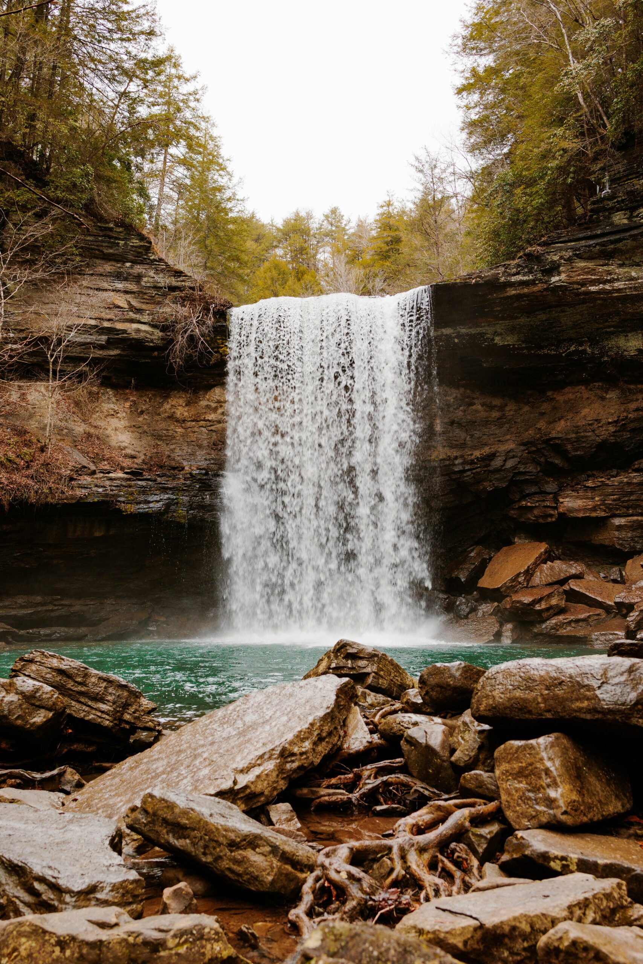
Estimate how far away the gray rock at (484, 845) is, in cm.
274.6
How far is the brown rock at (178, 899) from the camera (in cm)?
226.6
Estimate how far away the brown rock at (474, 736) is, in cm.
347.1
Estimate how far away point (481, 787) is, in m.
3.211
